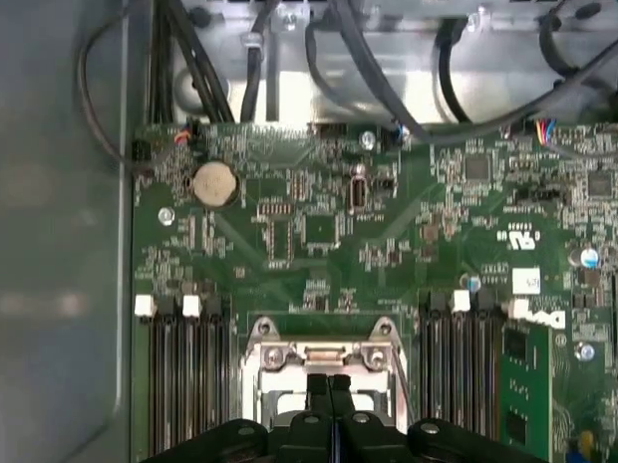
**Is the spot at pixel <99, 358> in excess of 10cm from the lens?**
Yep.

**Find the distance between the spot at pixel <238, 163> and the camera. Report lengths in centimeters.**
Around 18.7cm.

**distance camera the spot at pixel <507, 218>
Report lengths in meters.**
I'd estimate 0.185m.

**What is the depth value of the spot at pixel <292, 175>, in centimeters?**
Depth: 18.6cm.

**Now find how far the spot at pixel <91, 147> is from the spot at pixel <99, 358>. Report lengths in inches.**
Close to 3.4in.

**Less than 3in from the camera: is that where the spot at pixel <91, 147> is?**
Nope.

